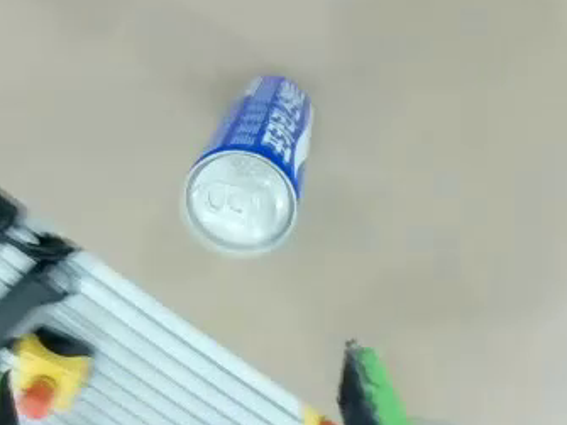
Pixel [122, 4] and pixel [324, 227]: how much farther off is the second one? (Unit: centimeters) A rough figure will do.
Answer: 6cm
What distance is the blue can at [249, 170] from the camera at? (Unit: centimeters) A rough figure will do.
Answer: 26cm
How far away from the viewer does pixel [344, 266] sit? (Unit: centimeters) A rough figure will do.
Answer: 43cm
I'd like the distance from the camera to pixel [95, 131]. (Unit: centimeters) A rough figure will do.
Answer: 40cm
